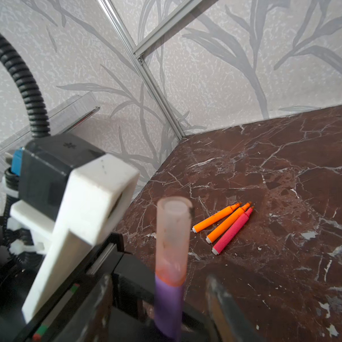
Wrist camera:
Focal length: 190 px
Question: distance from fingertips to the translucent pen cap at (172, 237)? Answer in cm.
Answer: 2.9 cm

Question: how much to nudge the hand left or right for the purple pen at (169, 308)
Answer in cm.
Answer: 0.8 cm to the right

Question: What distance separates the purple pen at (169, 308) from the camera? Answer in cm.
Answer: 9.4 cm

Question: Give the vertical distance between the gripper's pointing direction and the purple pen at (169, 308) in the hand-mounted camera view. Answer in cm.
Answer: 1.1 cm down

